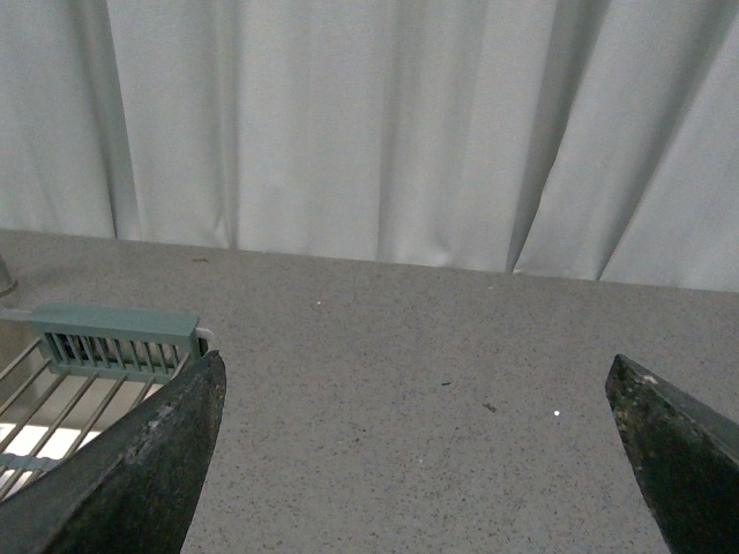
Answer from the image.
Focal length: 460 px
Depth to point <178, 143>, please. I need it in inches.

23.6 inches.

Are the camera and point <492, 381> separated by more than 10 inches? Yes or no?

Yes.

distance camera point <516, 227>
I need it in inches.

25.0 inches.

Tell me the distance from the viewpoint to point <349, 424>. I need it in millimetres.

423 millimetres.

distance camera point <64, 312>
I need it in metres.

0.473 metres.

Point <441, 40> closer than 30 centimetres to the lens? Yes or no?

No.

